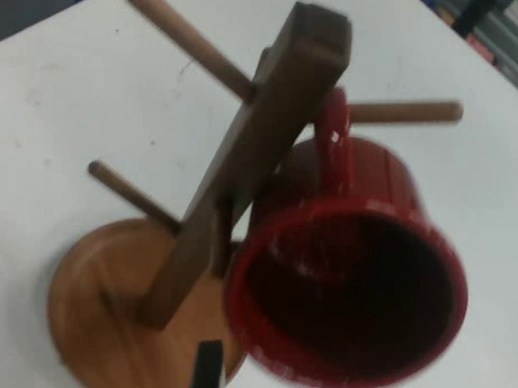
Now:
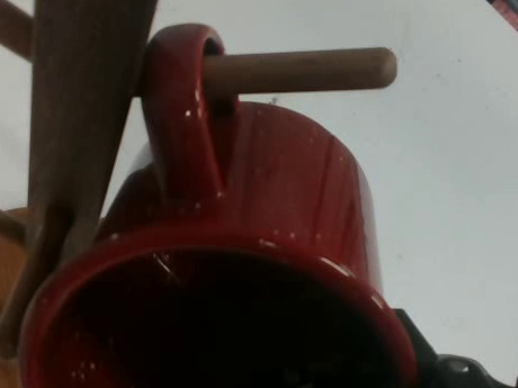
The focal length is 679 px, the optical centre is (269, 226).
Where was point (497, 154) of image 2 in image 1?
[481, 164]
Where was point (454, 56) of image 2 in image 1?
[441, 85]
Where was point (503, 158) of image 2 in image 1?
[487, 166]
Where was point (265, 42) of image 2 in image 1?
hidden
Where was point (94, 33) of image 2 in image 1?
[302, 90]
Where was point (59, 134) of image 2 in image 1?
[253, 148]
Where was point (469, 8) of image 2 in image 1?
[450, 45]
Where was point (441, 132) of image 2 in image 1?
[436, 147]
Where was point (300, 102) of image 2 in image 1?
hidden
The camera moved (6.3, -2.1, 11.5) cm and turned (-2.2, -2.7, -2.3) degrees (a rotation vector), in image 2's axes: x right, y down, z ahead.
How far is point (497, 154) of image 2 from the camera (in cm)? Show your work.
Match in image 1: (481, 164)
Lens distortion: small
With the camera's turn undone = (481, 164) rotated by (2.2, 2.7, 2.3) degrees = (521, 146)
Parallax in x = 521 − 497 = 24 px
Pixels from centre = 521 − 269 = 252 px
Depth = (focal length × move right − pixels from centre × move ahead) / parallax = (679 × 6.3 − 252 × 11.5) / 24 = (4277.7 − 2898) / 24 = 1379.7 / 24 = 57.5 cm
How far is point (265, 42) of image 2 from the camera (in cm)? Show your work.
Match in image 1: hidden, so can't triangulate
Depth ≈ 54.6 cm
